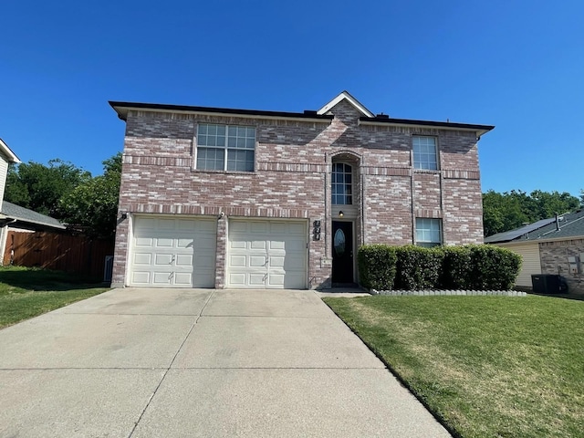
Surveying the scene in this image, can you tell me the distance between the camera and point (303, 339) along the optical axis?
18.2 feet

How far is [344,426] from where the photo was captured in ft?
9.64

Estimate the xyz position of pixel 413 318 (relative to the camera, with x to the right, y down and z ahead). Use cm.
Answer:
(245, 199, 684)

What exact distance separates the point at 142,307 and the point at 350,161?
8695 millimetres

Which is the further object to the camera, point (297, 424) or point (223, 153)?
point (223, 153)

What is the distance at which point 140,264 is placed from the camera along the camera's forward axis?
36.5ft

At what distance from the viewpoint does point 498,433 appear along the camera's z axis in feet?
9.08

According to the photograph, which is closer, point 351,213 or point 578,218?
point 351,213

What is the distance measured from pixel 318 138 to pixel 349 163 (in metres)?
1.62

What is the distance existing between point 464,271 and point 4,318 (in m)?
11.7

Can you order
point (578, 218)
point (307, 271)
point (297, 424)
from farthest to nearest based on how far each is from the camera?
1. point (578, 218)
2. point (307, 271)
3. point (297, 424)

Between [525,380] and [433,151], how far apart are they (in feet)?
34.4

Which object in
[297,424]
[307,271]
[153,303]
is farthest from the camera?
[307,271]

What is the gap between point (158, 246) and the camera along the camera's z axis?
11203mm

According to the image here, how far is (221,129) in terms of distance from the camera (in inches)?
473

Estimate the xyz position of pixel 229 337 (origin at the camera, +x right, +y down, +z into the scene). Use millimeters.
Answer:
(-1021, 1930, 5555)

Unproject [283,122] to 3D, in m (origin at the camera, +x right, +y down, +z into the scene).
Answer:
(-0.31, -3.45, 12.20)

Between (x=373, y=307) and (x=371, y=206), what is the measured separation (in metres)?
5.05

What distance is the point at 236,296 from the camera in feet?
32.0

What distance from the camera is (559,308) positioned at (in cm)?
838

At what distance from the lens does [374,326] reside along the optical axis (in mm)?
6312

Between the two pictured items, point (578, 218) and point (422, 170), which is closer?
point (422, 170)

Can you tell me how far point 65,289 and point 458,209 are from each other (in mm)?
13718
